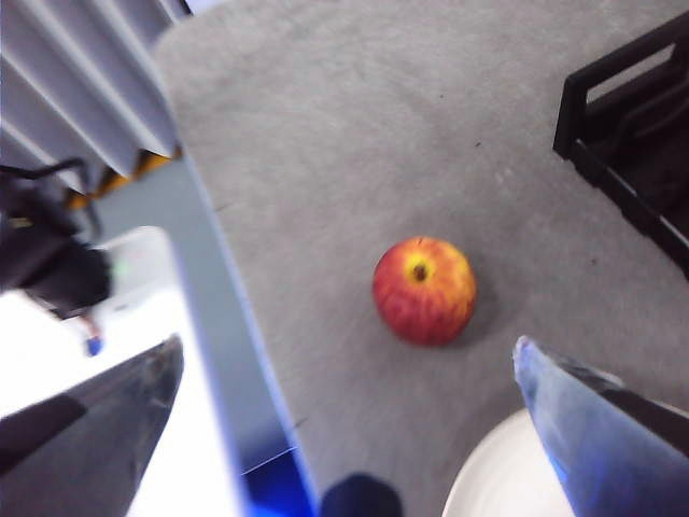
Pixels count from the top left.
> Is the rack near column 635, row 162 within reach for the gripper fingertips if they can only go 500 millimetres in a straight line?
yes
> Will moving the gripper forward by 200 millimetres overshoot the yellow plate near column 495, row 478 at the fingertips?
yes
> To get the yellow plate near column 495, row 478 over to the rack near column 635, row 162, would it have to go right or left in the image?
right
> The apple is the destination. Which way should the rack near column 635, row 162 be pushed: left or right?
left
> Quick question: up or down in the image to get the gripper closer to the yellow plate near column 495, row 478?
down
